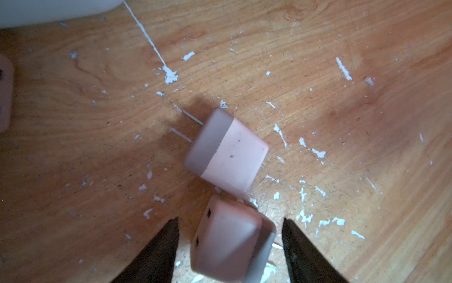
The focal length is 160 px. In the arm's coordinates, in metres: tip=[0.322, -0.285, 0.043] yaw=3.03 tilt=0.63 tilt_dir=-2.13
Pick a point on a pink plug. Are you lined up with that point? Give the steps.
Pink plug: at (230, 245)
Where the gripper would land if lowered vertically: (228, 226)
Gap right in the image ≈ 0.001 m
Gap up in the image ≈ -0.010 m
Image right, in the arm's axes = (cos(yaw), sin(yaw)) = (cos(3.03), sin(3.03)) = (-0.994, 0.111)
Image up, in the arm's axes = (-sin(yaw), cos(yaw)) = (-0.111, -0.994)
Move = gap right × image right + gap up × image up = 0.001 × (-0.994, 0.111) + (-0.010) × (-0.111, -0.994) = (0.000, 0.010) m
New position = tip + move = (0.322, -0.285) + (0.000, 0.010) = (0.322, -0.275) m
Length of the move = √(0.000² + 0.010²) = 0.010 m
Lined up (within 0.02 m)? 0.010 < 0.02, so yes
